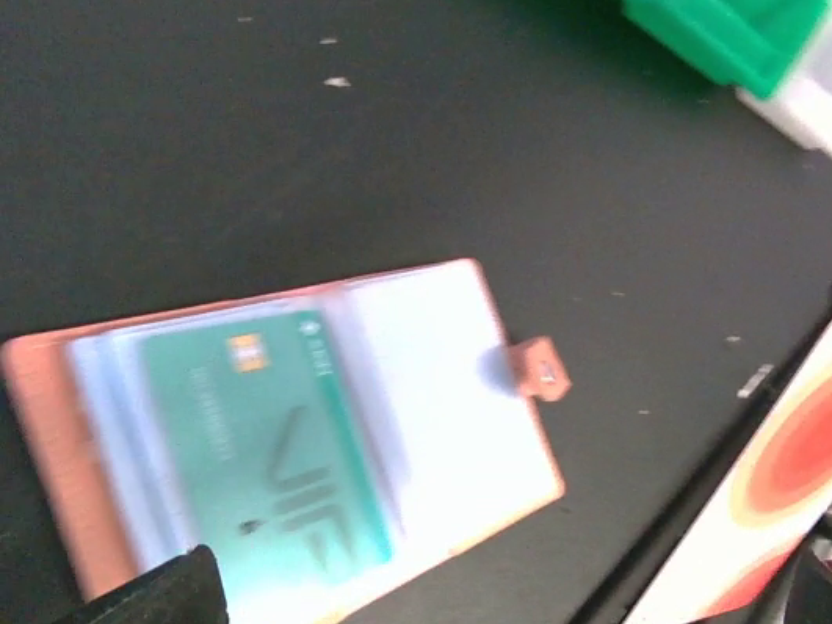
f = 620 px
Next: overall length of the teal card located at (248, 395).
About 8.2 cm

Is the teal card located at (248, 395)'s width bigger than 4 cm? Yes or no?
Yes

Identify the one closer to the camera: the green plastic bin located at (743, 43) or the teal card located at (248, 395).
The teal card

